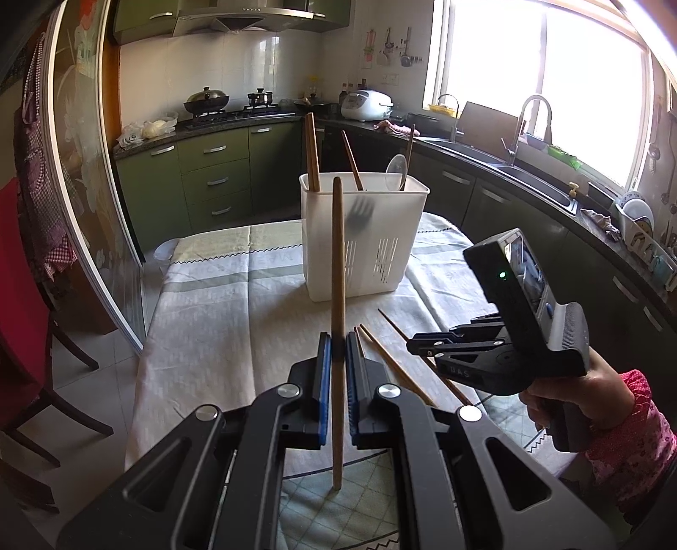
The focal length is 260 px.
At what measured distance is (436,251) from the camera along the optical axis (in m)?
0.466

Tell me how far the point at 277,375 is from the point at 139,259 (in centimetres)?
165.8

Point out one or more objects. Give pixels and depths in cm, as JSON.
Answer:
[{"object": "loose chopsticks", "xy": [395, 366], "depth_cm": 27.8}, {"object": "white slotted utensil holder", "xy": [364, 237], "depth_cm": 29.2}, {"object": "pale spoon", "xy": [396, 169], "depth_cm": 30.4}]

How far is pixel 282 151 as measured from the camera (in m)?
1.632

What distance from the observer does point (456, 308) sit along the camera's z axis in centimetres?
35.3

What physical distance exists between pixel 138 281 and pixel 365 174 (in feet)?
4.872

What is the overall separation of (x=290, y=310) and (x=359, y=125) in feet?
4.069

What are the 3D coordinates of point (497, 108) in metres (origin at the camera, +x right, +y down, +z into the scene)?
(0.962, -1.008, 1.084)

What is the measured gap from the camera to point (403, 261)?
0.335 m

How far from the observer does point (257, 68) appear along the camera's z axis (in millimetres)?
1534

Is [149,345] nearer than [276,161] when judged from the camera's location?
Yes

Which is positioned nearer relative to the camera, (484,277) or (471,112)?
(484,277)

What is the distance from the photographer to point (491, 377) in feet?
0.462

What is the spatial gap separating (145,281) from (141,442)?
4.936ft

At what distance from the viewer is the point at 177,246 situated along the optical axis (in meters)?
0.426

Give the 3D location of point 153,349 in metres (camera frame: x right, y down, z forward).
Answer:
(-0.229, 0.090, 0.260)

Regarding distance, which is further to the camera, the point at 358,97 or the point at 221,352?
the point at 358,97

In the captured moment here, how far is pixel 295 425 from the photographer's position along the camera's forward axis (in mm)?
69
